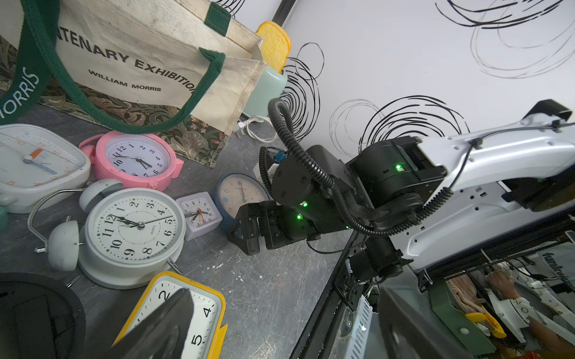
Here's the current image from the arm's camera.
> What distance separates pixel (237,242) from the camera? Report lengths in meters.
0.314
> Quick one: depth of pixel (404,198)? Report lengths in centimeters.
20.0
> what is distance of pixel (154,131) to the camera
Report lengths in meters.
0.293
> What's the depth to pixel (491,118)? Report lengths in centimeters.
54.6
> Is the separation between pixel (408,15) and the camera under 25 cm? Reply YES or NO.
NO
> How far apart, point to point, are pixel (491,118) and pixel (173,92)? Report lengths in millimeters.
774
